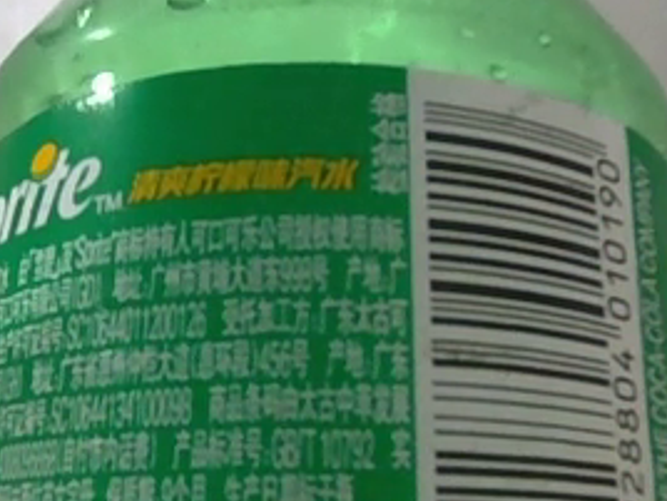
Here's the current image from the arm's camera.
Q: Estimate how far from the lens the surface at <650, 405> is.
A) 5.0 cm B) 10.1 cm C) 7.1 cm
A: C) 7.1 cm
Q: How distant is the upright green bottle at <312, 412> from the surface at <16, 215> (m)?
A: 0.029 m
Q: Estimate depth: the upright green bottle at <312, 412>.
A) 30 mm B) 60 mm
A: B) 60 mm
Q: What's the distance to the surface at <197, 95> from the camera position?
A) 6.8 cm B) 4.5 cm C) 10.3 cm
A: A) 6.8 cm
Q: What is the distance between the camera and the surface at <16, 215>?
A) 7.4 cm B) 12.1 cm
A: A) 7.4 cm
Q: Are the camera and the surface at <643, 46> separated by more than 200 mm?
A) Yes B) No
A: A) Yes
